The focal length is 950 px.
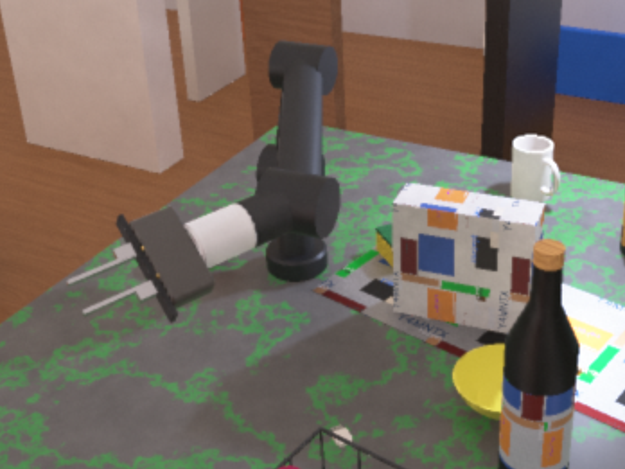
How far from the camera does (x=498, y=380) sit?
1198mm

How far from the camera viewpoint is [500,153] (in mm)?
2633

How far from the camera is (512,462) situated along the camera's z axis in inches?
39.88

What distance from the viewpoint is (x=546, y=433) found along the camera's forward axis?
97.6 cm

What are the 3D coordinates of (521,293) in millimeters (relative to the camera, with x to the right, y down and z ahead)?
(275, 78, 1245)

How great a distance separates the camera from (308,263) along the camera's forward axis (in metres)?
1.408

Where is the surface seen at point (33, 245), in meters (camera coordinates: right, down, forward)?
(-0.795, 0.028, 2.802)

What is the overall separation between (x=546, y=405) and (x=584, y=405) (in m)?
0.224

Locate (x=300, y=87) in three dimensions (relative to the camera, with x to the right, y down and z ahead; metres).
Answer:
(-0.015, -0.194, 1.253)

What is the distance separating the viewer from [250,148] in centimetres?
182.8

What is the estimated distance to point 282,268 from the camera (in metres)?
1.413

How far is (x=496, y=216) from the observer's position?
121.1 cm

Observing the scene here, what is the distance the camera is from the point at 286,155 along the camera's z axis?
1129mm
